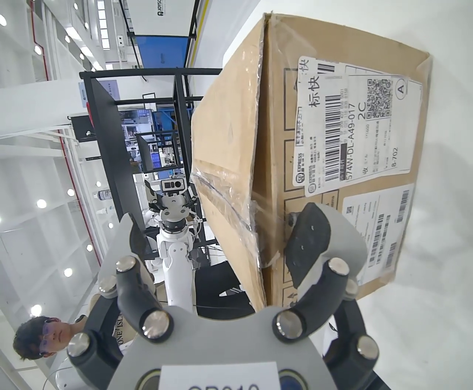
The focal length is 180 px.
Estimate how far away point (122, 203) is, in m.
0.73
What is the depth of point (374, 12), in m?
0.15
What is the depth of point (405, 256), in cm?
17.9
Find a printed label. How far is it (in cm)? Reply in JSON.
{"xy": [378, 214], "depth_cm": 15.3}
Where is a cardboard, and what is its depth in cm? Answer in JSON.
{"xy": [244, 121], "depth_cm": 11.2}
